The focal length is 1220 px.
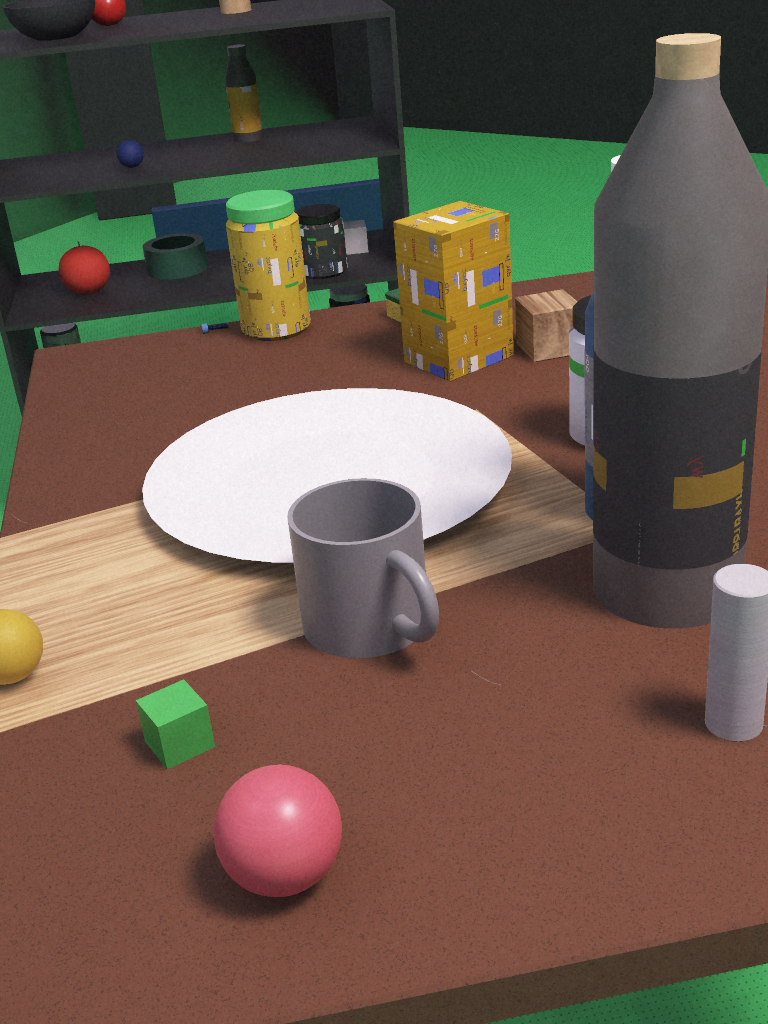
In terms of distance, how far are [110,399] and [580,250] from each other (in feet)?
8.226

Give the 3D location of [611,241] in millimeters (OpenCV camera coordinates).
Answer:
(113, -135, 607)

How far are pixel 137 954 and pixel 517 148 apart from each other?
13.795ft

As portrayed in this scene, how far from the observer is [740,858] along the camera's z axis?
0.542 meters

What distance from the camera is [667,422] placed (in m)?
0.633

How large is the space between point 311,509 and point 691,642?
0.230m

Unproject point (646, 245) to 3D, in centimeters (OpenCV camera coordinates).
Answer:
(12.7, -12.9, 59.2)

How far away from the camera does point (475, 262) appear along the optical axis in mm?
992

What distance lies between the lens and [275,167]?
74.95 inches

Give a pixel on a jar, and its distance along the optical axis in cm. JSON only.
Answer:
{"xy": [267, 265], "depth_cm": 109.5}

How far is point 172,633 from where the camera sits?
732 millimetres

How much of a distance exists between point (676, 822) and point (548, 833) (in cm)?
5.9

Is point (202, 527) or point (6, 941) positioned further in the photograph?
point (202, 527)

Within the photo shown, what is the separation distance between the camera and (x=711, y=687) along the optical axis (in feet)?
1.979

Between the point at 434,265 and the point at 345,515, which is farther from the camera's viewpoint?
the point at 434,265

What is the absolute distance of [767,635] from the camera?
0.580m

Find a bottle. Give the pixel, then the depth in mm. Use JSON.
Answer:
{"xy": [676, 346], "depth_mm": 611}

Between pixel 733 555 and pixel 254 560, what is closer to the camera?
pixel 733 555

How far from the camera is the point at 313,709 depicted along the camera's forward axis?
658mm
